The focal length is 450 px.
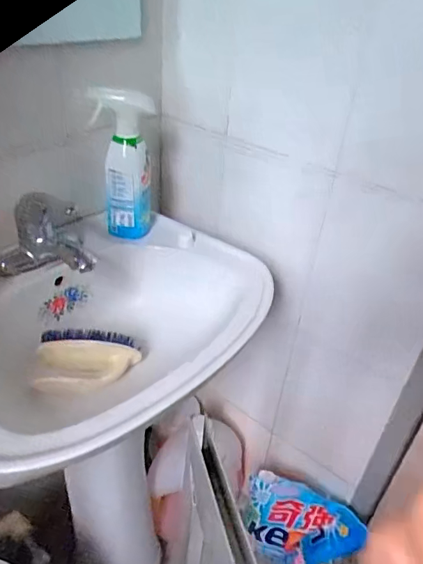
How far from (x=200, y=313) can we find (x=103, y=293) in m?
0.161

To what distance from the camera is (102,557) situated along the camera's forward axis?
3.280ft

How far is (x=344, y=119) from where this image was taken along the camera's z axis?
63.0cm

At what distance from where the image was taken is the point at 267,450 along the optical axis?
0.979 meters

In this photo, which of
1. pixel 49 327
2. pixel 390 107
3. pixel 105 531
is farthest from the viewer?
pixel 105 531

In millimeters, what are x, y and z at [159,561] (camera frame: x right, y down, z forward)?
(-121, 649, 1048)

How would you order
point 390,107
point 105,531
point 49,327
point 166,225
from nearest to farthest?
point 390,107
point 49,327
point 166,225
point 105,531

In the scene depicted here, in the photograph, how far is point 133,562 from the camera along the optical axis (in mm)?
1023

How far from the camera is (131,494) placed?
107.3 centimetres

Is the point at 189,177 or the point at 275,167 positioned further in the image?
the point at 189,177

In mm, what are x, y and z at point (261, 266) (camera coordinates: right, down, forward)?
(76, -23, 690)

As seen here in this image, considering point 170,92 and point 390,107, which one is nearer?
point 390,107

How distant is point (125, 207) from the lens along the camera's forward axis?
72.7 centimetres

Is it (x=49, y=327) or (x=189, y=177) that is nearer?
(x=49, y=327)

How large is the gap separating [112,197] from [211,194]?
19.6 centimetres

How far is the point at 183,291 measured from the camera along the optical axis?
737mm

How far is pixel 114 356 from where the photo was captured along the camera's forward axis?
0.649 m

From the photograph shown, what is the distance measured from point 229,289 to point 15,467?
1.305 ft

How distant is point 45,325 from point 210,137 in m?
0.408

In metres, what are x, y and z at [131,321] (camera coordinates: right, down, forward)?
(-0.133, 0.066, 0.752)

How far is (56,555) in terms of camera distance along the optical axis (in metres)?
0.961

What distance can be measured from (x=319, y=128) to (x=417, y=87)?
13.6 centimetres

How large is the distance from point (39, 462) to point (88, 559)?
0.728 m
